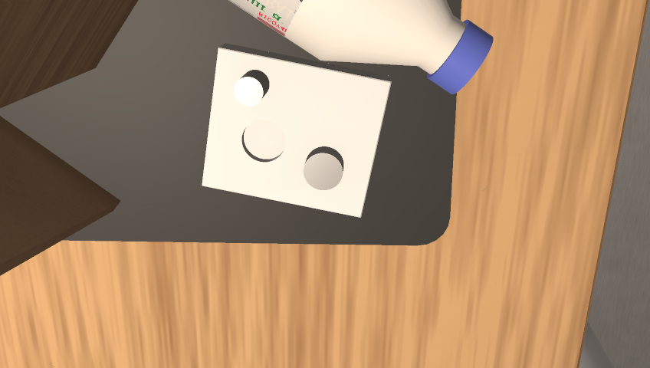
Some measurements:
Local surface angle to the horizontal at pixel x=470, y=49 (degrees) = 24
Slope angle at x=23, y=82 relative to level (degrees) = 90
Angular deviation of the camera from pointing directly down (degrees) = 21
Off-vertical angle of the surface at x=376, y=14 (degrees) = 60
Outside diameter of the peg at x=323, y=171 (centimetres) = 2
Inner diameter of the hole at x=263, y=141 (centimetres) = 2
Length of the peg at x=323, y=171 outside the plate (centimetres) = 1
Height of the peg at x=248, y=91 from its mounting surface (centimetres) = 2
